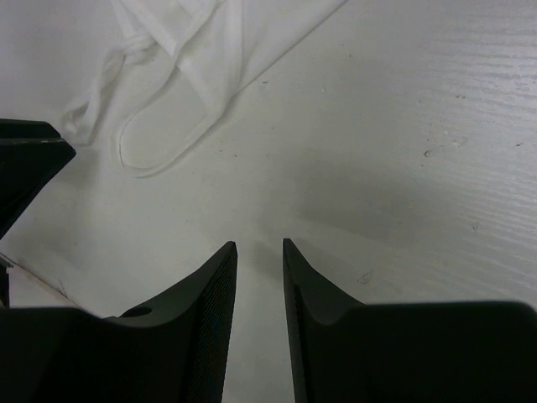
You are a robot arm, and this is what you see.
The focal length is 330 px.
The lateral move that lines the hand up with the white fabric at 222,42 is 1.9 centimeters left.
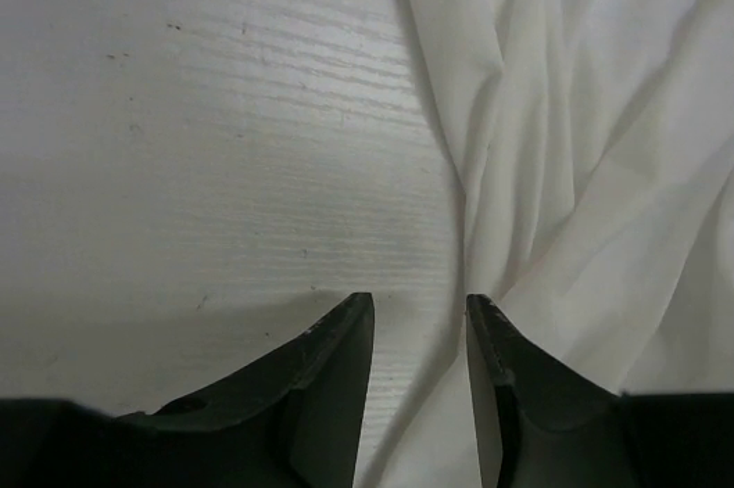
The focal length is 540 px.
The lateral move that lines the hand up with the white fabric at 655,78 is 8.8 centimeters right.
